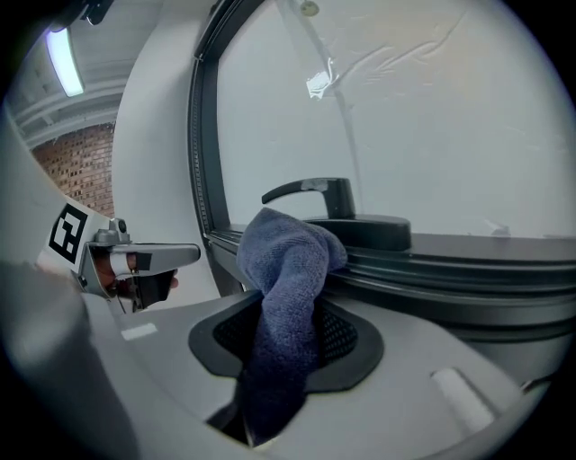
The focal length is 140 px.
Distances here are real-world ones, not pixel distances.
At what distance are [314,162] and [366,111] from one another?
0.088 m

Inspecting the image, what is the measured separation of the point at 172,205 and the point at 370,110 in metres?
0.562

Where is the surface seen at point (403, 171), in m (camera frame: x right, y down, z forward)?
(0.113, -0.054, 0.103)

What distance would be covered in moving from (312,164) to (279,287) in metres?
0.159

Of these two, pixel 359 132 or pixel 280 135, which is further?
pixel 280 135

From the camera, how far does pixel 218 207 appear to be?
1.319ft

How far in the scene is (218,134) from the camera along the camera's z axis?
0.375 meters

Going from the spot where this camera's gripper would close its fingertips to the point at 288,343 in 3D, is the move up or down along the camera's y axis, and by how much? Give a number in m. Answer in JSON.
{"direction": "down", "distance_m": 0.018}

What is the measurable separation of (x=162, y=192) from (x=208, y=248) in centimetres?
25.4

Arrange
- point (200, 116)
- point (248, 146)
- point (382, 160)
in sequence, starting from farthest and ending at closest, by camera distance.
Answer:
point (200, 116), point (248, 146), point (382, 160)

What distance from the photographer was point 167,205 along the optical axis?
0.373 m

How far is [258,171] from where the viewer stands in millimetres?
261

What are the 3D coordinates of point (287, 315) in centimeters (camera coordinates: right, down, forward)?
(0.0, 5.2, 7.0)

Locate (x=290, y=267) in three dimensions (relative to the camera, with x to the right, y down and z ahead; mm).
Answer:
(2, 26, 85)

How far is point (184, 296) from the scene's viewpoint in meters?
0.421

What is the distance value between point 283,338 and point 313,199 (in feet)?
0.537

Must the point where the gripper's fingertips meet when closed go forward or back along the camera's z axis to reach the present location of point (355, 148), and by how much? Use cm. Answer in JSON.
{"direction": "forward", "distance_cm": 2.4}

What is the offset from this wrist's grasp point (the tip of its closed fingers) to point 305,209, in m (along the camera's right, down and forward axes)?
(0.034, -0.078, 0.094)

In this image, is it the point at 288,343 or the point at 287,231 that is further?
the point at 287,231

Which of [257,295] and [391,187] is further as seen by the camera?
[391,187]

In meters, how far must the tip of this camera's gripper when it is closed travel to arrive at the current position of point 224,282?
0.452

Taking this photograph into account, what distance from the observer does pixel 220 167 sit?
395 mm

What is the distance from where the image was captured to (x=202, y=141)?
34.8 cm

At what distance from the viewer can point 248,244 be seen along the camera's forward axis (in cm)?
10.6

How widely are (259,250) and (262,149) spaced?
0.716 feet

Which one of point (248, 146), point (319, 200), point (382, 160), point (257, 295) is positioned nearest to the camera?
point (257, 295)

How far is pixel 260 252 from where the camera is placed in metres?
0.098
